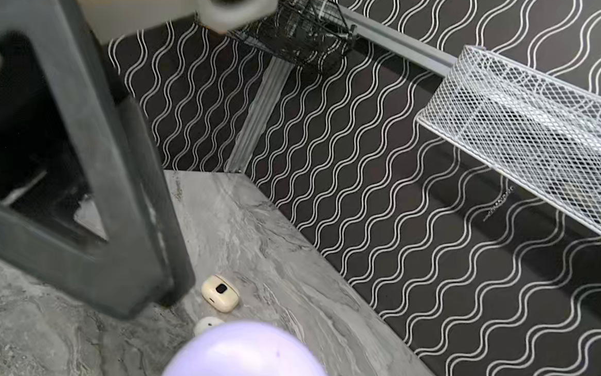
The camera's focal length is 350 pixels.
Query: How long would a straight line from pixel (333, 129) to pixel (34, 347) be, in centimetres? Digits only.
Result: 64.6
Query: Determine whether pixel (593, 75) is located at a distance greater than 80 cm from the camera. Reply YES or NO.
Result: NO
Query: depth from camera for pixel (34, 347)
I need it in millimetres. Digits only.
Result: 285
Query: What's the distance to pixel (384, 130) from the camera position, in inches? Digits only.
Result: 28.2
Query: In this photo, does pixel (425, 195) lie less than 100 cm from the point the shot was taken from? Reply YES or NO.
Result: YES
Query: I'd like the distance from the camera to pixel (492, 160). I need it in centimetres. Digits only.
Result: 48.3
